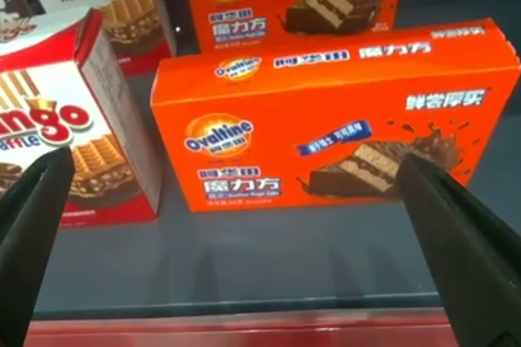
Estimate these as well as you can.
The overall length of the orange box at (336, 115) works out to 6.7 inches.
The distance of the orange box at (336, 115) from the wafer box at (37, 121) is about 6.0 inches.
